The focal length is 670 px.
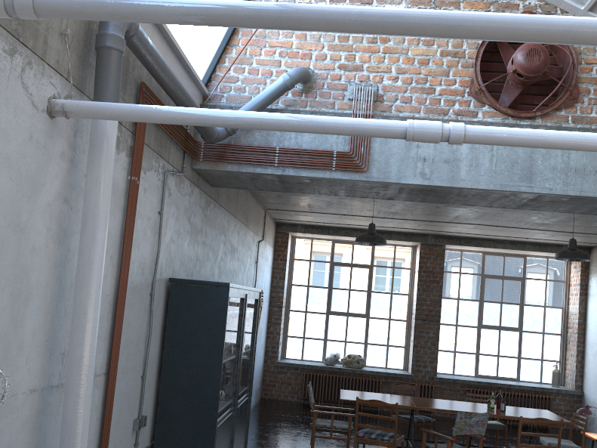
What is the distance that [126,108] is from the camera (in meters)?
3.53

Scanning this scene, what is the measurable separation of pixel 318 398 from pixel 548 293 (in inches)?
226

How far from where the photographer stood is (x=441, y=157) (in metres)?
6.60

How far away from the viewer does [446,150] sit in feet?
21.7

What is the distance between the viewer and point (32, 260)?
11.4ft

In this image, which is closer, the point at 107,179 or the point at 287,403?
the point at 107,179

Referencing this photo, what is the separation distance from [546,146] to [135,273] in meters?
3.21

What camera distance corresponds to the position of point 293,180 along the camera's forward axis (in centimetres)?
699

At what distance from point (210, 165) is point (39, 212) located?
10.8 feet

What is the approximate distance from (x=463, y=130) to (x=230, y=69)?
406 cm

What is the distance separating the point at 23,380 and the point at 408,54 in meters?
4.95

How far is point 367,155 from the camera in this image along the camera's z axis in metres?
6.62

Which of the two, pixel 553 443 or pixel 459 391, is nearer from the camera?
pixel 553 443

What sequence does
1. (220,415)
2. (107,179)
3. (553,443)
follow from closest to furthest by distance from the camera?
(107,179) < (220,415) < (553,443)

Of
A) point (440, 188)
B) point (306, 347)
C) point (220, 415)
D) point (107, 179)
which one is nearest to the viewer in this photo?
point (107, 179)

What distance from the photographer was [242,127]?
3.50 metres

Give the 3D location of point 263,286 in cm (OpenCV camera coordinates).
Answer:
(-71, 128, 1359)

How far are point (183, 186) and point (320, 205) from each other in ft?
18.0

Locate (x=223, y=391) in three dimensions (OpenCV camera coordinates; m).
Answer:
(-0.72, 1.61, 6.37)

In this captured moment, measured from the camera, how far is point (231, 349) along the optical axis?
6631 mm

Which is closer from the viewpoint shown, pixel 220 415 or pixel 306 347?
pixel 220 415

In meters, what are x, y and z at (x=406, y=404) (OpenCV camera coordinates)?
(1.50, 2.51, 9.26)

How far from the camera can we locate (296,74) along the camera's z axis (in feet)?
21.6
